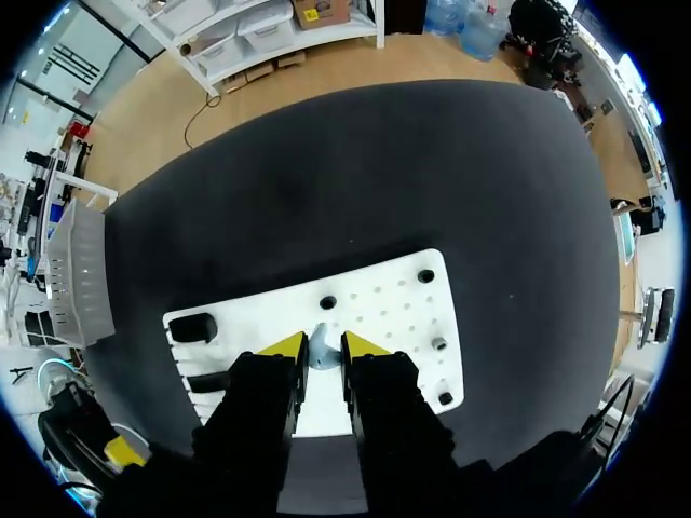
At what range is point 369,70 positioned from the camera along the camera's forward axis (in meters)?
1.004

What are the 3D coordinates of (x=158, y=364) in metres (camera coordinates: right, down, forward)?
(-0.237, 0.154, 0.216)

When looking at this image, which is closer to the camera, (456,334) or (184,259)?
(456,334)

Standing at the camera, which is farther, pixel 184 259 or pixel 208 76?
pixel 208 76

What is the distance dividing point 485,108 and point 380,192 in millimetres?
176

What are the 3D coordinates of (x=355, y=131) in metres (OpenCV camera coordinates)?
(0.023, -0.116, 0.197)

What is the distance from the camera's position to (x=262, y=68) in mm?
1054

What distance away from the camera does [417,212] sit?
7.28 inches

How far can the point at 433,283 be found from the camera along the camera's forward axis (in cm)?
17.2

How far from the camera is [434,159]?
0.606 feet

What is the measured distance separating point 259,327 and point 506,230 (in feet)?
0.816

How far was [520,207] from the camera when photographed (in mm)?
169

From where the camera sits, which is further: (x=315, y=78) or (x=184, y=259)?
(x=315, y=78)

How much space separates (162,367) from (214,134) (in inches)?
52.74

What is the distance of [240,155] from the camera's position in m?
0.213

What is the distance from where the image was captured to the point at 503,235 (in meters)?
0.171

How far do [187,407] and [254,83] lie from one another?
63.02 inches

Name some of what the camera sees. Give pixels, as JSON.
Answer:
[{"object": "earbud", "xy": [321, 357]}]
